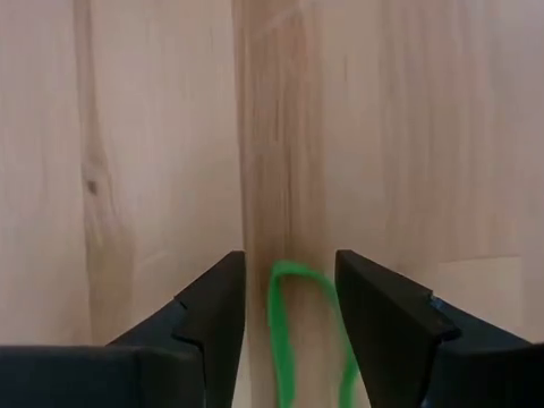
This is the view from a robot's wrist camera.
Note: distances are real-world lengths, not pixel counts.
From the point at [173, 25] to the point at [496, 203] it is 12.0cm.
From the point at [328, 254] to the point at [270, 44] it is 6.8cm.
From the point at [394, 136] to the point at [210, 229] it is 6.6cm.
The camera is separated from the point at [394, 136] by 12.1cm.
The scene depth at the point at [210, 229] is 11.2cm.
The camera is separated from the point at [270, 44] by 11.4cm.
For the point at [496, 203] versus the point at [0, 162], the deeper object is the point at [496, 203].
